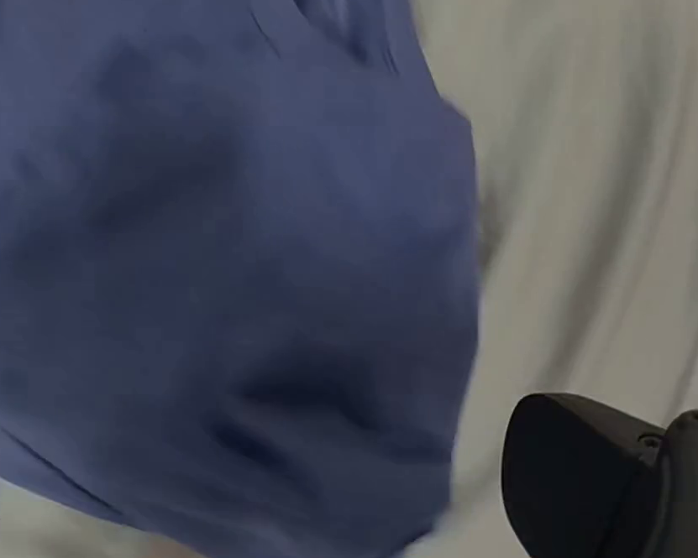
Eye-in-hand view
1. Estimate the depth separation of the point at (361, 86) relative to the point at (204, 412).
3.1 centimeters
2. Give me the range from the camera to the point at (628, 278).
16.7 centimeters
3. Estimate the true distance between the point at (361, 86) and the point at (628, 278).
12.8 centimeters
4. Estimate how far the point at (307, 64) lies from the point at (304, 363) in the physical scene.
11.5 centimeters
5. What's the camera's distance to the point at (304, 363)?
15.0 centimeters
